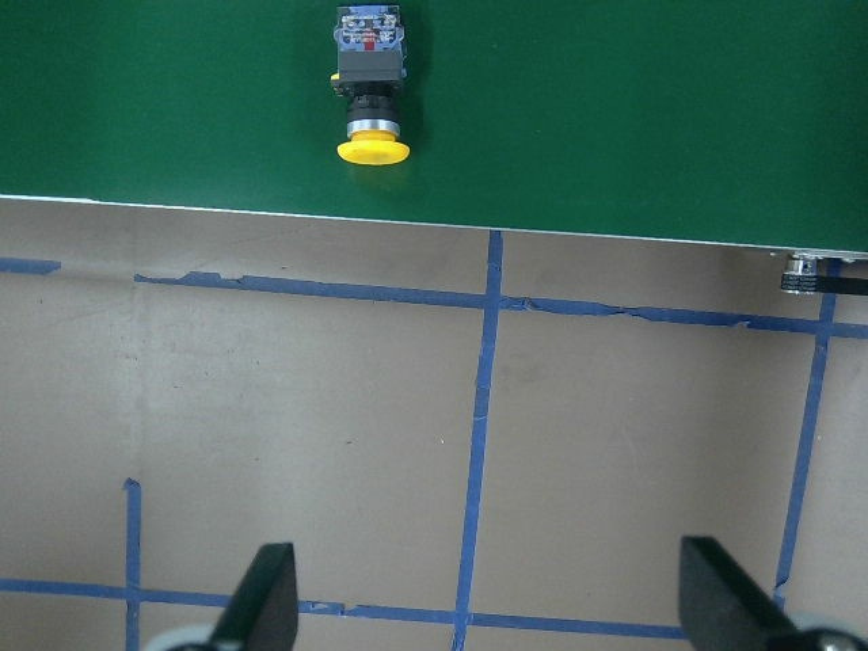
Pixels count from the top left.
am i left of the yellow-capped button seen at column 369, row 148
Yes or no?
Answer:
no
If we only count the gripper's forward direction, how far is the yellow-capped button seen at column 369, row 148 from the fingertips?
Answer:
That'd be 19.1 centimeters.
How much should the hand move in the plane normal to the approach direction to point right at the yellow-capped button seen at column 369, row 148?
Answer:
It's 4.8 centimeters left and 13.2 centimeters up.
